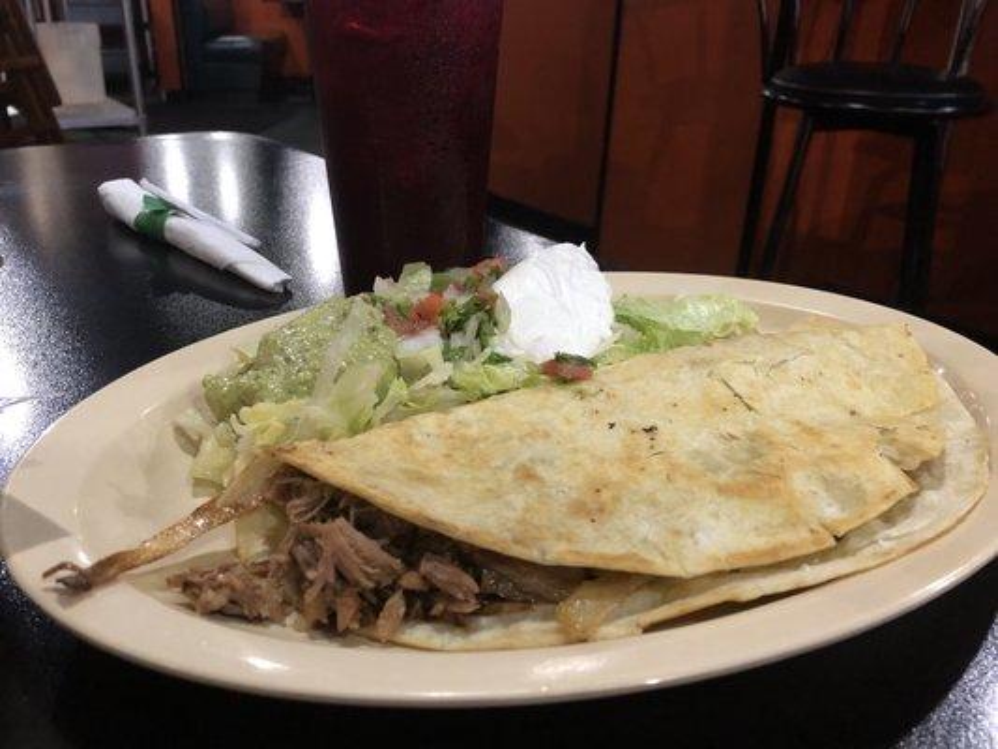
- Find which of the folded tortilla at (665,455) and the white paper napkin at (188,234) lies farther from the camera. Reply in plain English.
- Of the folded tortilla at (665,455) and the white paper napkin at (188,234), the more remote from the camera is the white paper napkin.
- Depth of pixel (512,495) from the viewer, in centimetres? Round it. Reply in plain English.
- Measured from the camera, pixel (512,495) is 45 centimetres away.
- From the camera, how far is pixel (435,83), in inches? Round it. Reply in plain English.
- Along the camera's viewing axis, pixel (435,83) is 23 inches out.
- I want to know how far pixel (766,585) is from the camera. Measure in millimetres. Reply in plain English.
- Pixel (766,585) sits 425 millimetres from the camera.
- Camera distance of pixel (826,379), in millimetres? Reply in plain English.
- The camera is separated from pixel (826,379) by 518 millimetres.
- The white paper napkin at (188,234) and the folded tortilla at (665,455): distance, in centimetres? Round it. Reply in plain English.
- The Euclidean distance from the white paper napkin at (188,234) to the folded tortilla at (665,455) measures 34 centimetres.
